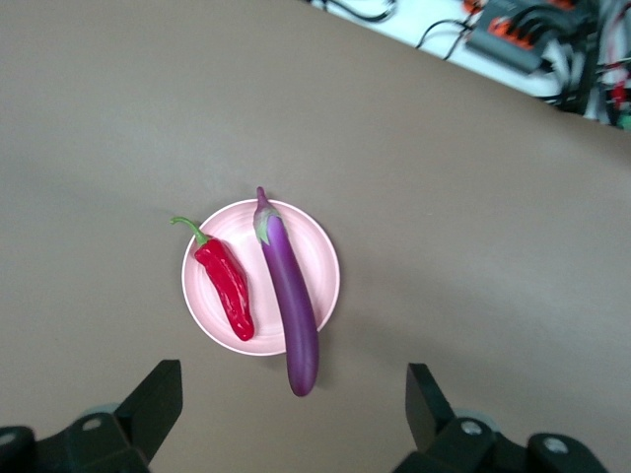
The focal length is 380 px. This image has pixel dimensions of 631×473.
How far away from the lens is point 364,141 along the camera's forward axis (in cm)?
50.0

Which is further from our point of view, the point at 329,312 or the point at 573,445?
the point at 329,312

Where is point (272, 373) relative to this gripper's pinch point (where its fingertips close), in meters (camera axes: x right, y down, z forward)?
(-0.051, 0.116, 0.346)

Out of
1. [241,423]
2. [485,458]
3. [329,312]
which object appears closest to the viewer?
[485,458]

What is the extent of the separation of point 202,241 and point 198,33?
0.900 ft

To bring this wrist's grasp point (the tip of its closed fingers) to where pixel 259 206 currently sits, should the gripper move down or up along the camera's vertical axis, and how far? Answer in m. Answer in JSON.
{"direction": "up", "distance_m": 0.104}

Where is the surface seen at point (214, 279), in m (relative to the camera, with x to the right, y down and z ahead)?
(-0.129, 0.048, 0.473)

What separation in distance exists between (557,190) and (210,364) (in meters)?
0.514

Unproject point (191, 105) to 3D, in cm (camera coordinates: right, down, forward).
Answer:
(-16.7, -17.8, 50.1)

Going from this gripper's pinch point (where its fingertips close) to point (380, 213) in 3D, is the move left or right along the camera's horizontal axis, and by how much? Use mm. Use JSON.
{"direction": "right", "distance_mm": 91}

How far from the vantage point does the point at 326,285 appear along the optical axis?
490 mm

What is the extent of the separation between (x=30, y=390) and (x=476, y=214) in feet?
2.114

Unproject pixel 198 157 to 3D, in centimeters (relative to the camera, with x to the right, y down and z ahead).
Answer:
(-15.8, -11.0, 50.3)

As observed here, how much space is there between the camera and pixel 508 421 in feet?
1.661

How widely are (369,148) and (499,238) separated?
0.209 m

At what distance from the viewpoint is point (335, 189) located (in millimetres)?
502

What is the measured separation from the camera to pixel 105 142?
0.503 m

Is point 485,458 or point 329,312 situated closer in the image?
point 485,458

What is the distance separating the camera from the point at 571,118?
1.626 ft

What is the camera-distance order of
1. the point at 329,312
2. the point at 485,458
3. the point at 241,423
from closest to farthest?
1. the point at 485,458
2. the point at 329,312
3. the point at 241,423

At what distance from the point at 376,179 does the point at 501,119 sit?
0.182 m

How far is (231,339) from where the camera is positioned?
0.493 metres

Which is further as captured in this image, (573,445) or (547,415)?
(547,415)

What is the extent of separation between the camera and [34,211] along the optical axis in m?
0.507

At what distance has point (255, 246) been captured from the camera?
1.631 ft

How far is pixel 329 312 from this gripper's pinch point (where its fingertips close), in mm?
319

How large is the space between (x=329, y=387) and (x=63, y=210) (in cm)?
42.8
